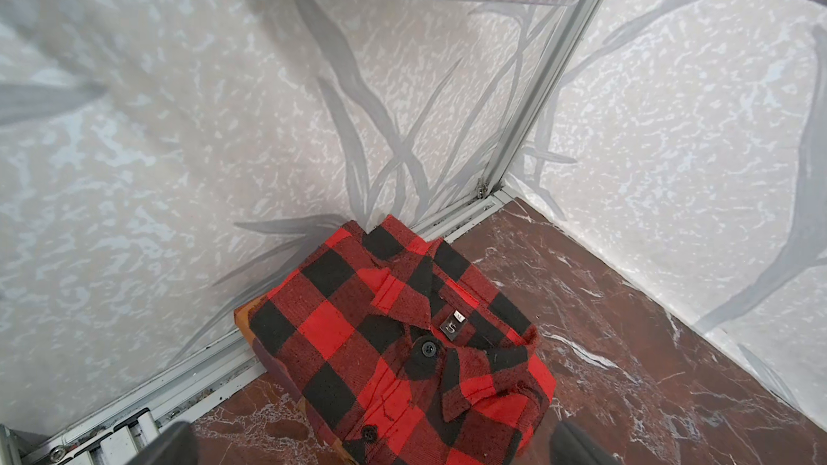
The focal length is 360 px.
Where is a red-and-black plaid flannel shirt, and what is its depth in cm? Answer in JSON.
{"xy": [433, 407], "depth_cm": 29.1}
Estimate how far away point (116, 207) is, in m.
0.246
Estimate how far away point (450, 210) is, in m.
0.654
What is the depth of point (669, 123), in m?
0.492
